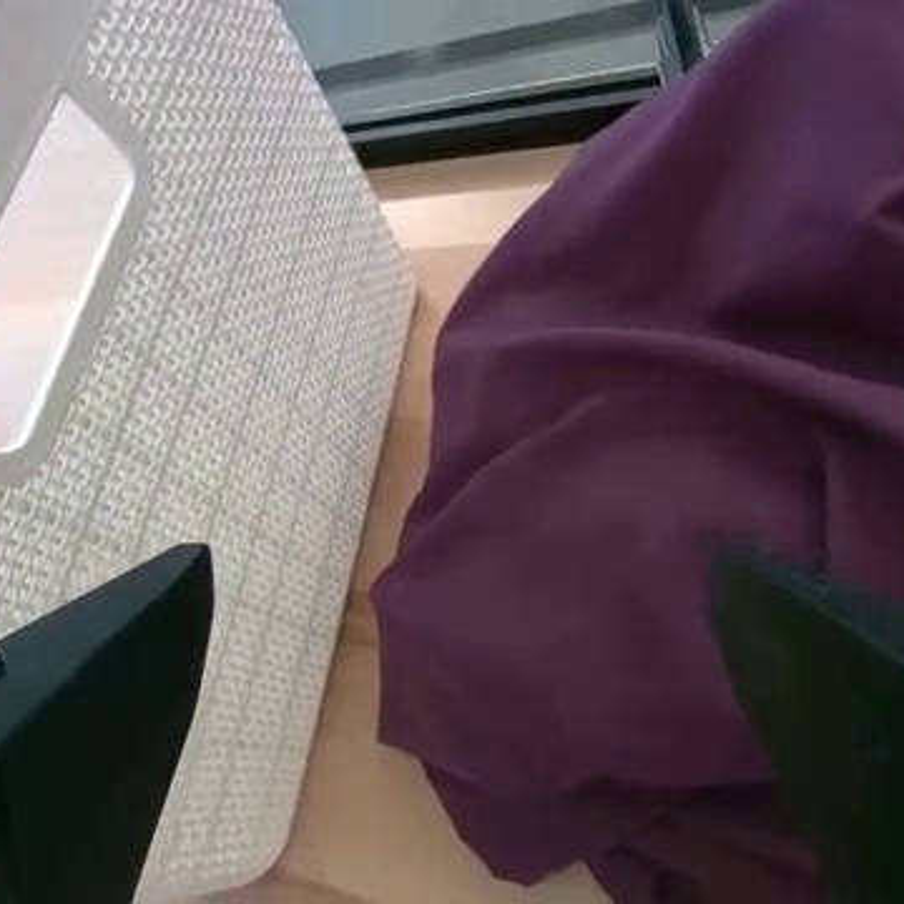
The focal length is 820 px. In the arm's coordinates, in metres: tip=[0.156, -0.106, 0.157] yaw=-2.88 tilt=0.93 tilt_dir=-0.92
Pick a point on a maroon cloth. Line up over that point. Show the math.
Maroon cloth: pixel (812, 377)
Spot straight below the gripper: (663, 721)
Offset right in the image ≈ 0.050 m
Offset up in the image ≈ 0.070 m
Image right, in the arm's axes = (cos(yaw), sin(yaw)) = (cos(-2.88), sin(-2.88)) = (-0.966, -0.259)
Image up, in the arm's axes = (-sin(yaw), cos(yaw)) = (0.259, -0.966)
Move = offset right × image right + offset up × image up = 0.050 × (-0.966, -0.259) + 0.070 × (0.259, -0.966) = (-0.030, -0.081) m
Target = tip + move = (0.156, -0.106) + (-0.030, -0.081) = (0.126, -0.187) m
Length of the move = √((-0.030)² + (-0.081)²) = 0.086 m
Lined up before moving (within 0.02 m)? 0.086 ≥ 0.02, so no
